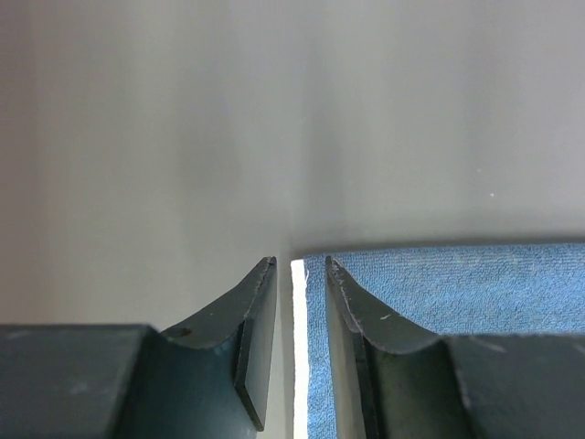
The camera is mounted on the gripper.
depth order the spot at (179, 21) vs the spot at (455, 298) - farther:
The spot at (455, 298).
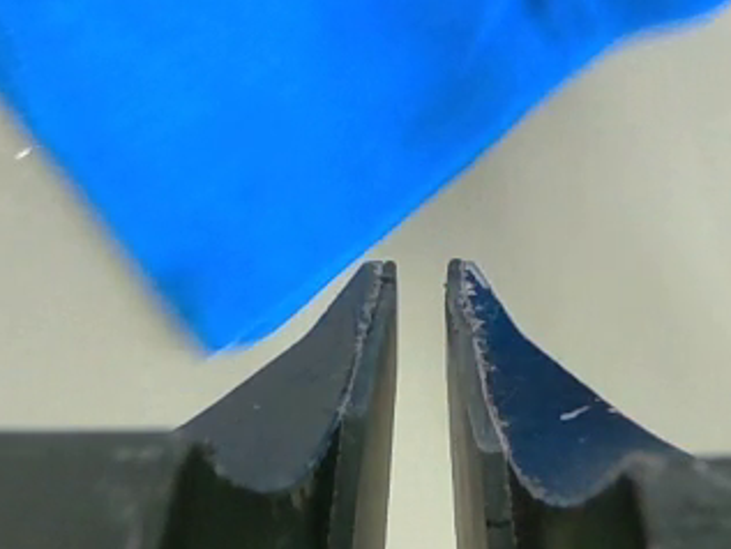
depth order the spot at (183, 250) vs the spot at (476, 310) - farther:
The spot at (183, 250).
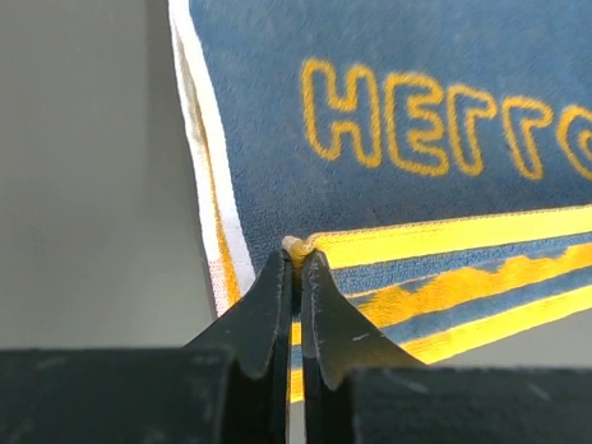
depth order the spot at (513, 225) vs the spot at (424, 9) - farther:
The spot at (424, 9).
